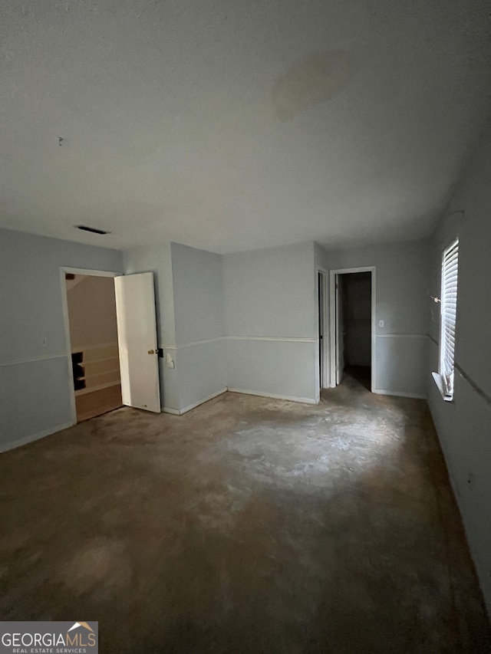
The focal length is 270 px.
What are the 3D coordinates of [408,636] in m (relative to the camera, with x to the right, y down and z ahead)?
(0.72, 1.36, 1.21)

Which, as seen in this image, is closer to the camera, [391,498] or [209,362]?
[391,498]

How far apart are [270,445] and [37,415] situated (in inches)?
109

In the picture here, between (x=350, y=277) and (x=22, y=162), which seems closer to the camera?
(x=22, y=162)

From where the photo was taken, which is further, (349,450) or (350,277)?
(350,277)

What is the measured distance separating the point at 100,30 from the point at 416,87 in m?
1.21

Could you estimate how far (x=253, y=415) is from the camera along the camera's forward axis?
3.78 metres

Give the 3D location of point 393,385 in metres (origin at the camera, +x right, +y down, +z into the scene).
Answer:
(2.35, 0.92, 4.35)

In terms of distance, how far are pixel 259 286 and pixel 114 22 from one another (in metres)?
3.68

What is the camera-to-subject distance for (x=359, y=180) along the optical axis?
6.65 ft

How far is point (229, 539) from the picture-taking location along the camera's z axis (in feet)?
5.78

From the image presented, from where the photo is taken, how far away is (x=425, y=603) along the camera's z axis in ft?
4.42

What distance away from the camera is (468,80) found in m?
1.12

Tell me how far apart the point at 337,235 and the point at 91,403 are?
4643 mm

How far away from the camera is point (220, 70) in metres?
1.05

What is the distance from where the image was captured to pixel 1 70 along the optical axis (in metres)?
1.01

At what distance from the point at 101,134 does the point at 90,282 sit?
4.56 metres

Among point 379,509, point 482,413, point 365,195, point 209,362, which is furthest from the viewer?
point 209,362

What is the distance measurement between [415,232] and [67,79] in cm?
393

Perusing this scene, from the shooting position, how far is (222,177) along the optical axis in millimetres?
1923

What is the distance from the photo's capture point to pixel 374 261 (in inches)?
171

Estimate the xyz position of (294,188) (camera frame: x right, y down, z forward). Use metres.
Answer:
(0.38, -1.08, 2.14)

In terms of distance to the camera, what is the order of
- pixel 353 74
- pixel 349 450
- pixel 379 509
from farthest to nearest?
pixel 349 450
pixel 379 509
pixel 353 74
